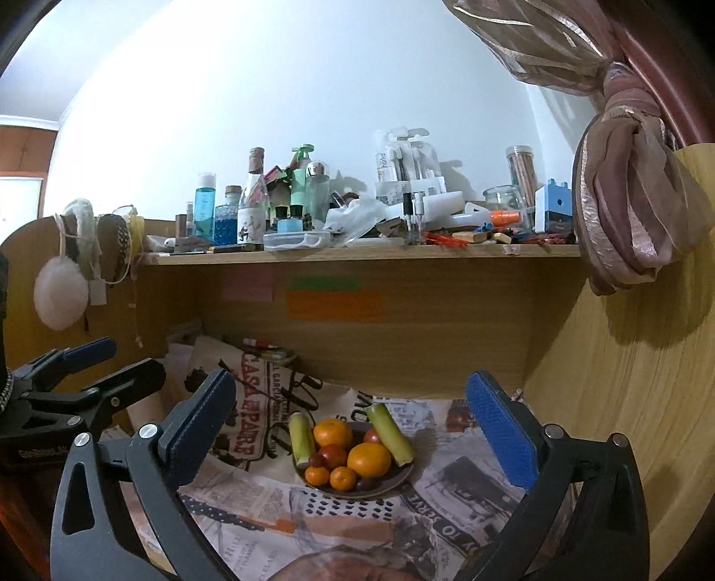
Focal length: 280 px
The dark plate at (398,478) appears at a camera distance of 33.2 cm.
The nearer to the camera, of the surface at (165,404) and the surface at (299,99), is the surface at (165,404).
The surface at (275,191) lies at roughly 52.0 cm from the camera.
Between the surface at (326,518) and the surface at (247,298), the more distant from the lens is the surface at (247,298).
